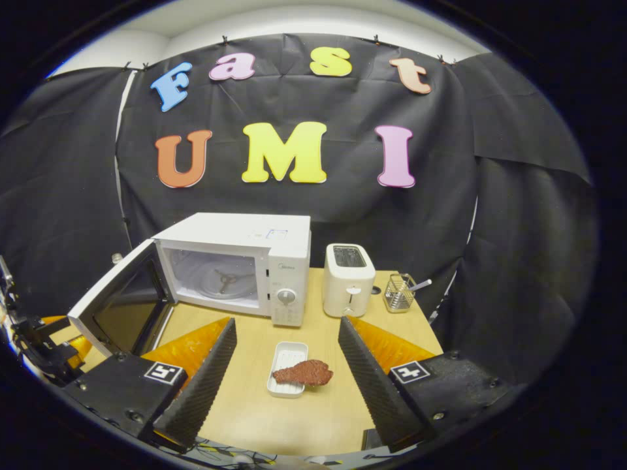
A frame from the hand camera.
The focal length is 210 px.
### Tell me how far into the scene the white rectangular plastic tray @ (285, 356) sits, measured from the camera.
about 0.383 m

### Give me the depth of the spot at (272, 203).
about 0.884 m

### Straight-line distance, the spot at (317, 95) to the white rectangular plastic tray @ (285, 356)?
about 1.072 m

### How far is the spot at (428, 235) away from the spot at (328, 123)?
about 0.713 m

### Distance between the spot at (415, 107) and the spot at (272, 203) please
about 0.871 m

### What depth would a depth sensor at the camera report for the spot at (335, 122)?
about 0.773 m

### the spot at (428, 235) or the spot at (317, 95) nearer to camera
the spot at (317, 95)

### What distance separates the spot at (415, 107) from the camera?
about 0.699 m

